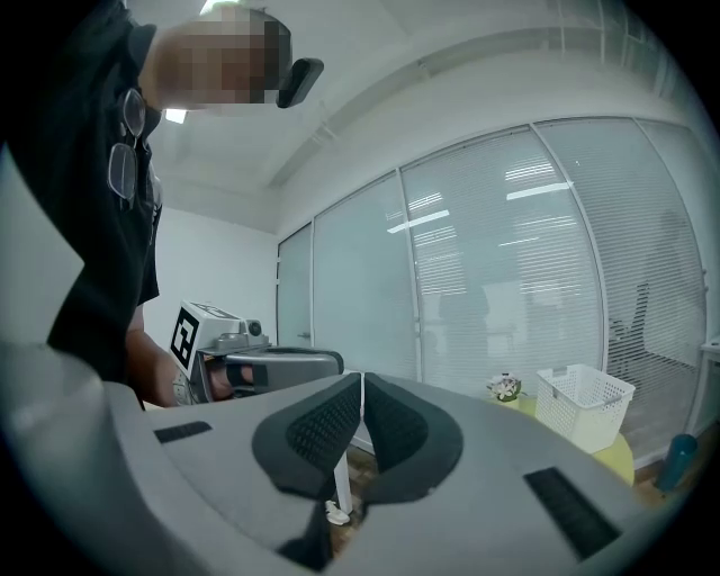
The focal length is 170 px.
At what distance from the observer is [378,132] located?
56.04 inches

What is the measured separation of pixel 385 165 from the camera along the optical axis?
1.338m

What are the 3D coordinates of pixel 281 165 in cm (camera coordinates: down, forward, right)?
(-181.1, 209.6, -118.5)

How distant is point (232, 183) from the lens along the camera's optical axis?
6.698 ft

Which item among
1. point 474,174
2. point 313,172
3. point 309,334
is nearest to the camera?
point 474,174

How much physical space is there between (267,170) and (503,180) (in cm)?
295.2

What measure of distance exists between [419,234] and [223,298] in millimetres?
2401

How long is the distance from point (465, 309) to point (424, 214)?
0.696m

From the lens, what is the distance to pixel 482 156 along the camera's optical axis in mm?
840

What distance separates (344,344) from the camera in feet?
4.729

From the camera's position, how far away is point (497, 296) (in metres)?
0.790

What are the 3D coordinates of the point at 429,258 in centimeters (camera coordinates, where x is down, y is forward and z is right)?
(-18.9, 106.6, 44.7)

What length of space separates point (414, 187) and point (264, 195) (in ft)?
8.254

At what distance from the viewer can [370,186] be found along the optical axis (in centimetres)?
142.2

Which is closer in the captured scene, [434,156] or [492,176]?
[492,176]

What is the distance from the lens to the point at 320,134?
1.734 metres

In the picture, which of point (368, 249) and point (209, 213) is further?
point (209, 213)
